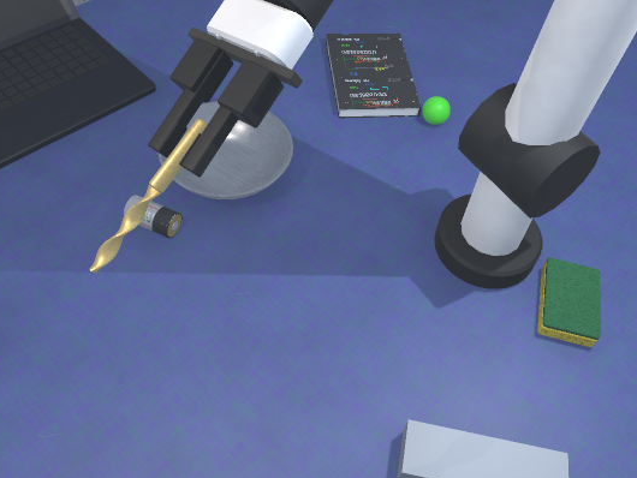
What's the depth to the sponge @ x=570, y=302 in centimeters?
about 76.1 centimeters
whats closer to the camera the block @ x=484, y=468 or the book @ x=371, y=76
the block
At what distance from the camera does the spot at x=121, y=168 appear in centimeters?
about 87.2 centimeters
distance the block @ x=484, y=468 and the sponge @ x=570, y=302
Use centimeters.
about 23.5 centimeters
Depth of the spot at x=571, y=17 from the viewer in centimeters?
about 54.7 centimeters
